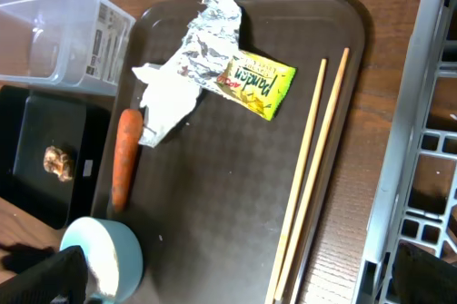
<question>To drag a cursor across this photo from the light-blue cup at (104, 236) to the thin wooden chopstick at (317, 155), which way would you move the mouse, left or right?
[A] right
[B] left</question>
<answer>A</answer>
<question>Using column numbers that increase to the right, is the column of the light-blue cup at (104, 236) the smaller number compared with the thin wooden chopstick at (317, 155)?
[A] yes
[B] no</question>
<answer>A</answer>
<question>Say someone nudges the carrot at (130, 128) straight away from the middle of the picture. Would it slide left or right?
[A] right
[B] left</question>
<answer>B</answer>
